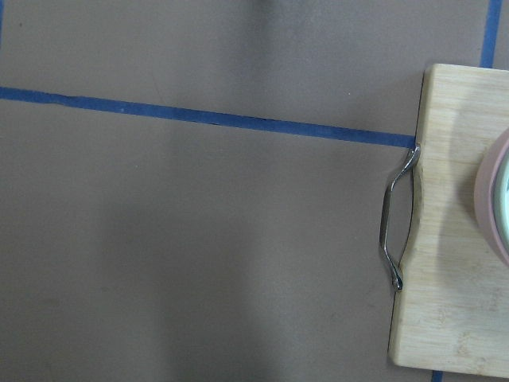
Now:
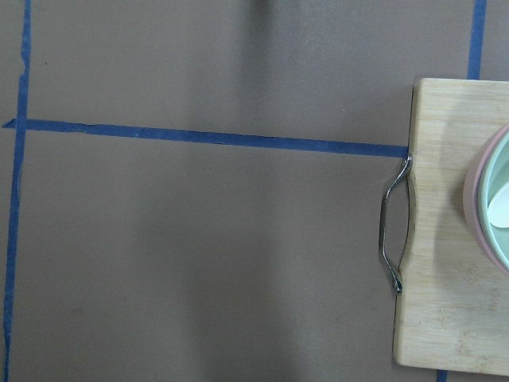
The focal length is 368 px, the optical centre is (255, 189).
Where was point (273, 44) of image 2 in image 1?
[277, 18]
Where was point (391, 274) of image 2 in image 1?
[391, 270]
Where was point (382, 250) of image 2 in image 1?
[383, 244]
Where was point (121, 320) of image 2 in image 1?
[98, 312]
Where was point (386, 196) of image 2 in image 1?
[390, 187]
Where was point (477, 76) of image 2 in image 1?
[490, 65]
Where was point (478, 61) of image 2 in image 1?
[492, 49]
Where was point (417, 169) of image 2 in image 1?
[424, 161]
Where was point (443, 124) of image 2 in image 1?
[454, 114]
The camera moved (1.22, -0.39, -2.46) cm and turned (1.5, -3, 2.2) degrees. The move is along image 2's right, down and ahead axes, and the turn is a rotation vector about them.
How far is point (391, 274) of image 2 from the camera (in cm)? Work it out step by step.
Match in image 1: (391, 270)
Lens distortion: small
With the camera's turn undone = (391, 270) rotated by (-1.5, 3, -2.2) degrees = (418, 276)
Parallax in x = 418 - 391 = 27 px
Pixels from centre = 418 - 255 = 163 px
Depth = (focal length * move right - pixels from centre * move ahead) / parallax = (368 * 1.22 - 163 * (-2.46)) / 27 = (448.96 - (-400.98)) / 27 = 849.94 / 27 = 31.5 cm
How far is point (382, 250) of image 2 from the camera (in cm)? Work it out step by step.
Match in image 1: (383, 244)
Lens distortion: small
With the camera's turn undone = (383, 244) rotated by (-1.5, 3, -2.2) degrees = (408, 250)
Parallax in x = 408 - 382 = 26 px
Pixels from centre = 408 - 255 = 153 px
Depth = (focal length * move right - pixels from centre * move ahead) / parallax = (368 * 1.22 - 153 * (-2.46)) / 26 = (448.96 - (-376.38)) / 26 = 825.34 / 26 = 31.7 cm
